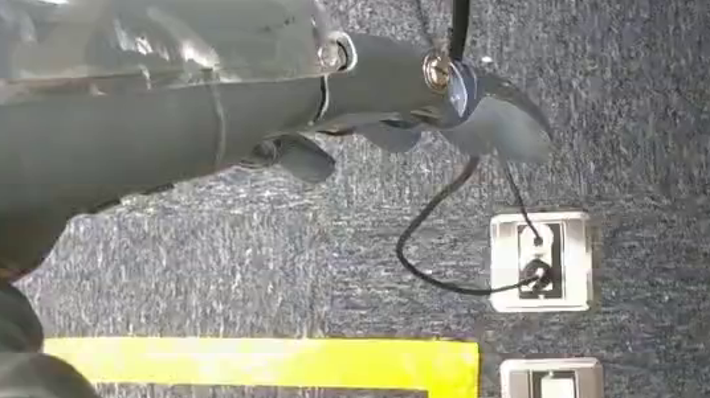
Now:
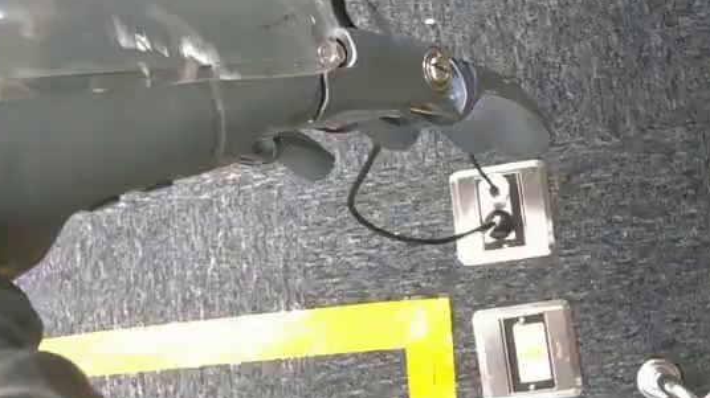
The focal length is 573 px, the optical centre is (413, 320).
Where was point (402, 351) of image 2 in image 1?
[423, 392]
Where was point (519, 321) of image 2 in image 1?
[548, 376]
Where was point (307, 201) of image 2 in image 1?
[342, 228]
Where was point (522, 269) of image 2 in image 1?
[556, 322]
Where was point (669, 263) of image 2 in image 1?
[709, 333]
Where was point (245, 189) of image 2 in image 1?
[279, 209]
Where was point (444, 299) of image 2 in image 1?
[473, 344]
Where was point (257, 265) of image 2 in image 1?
[283, 287]
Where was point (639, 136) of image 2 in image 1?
[690, 200]
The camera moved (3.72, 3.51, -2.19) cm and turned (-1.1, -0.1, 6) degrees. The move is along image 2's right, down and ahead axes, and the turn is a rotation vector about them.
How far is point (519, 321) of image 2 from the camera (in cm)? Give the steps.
In image 1: (548, 376)
Lens distortion: small
Corrected for the turn = (548, 376) rotated by (1.1, 0.1, -6) degrees = (553, 351)
Parallax in x = 553 - 519 = 34 px
Pixels from centre = 553 - 413 = 140 px
Depth = (focal length * move right - pixels from centre * move ahead) / parallax = (573 * 3.72 - 140 * (-2.19)) / 34 = (2131.56 - (-306.6)) / 34 = 2438.16 / 34 = 71.7 cm
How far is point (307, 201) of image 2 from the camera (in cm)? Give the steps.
In image 1: (342, 228)
Lens distortion: small
Corrected for the turn = (342, 228) rotated by (1.1, 0.1, -6) degrees = (333, 225)
Parallax in x = 333 - 307 = 26 px
Pixels from centre = 333 - 413 = -80 px
Depth = (focal length * move right - pixels from centre * move ahead) / parallax = (573 * 3.72 - (-80) * (-2.19)) / 26 = (2131.56 - 175.2) / 26 = 1956.36 / 26 = 75.2 cm
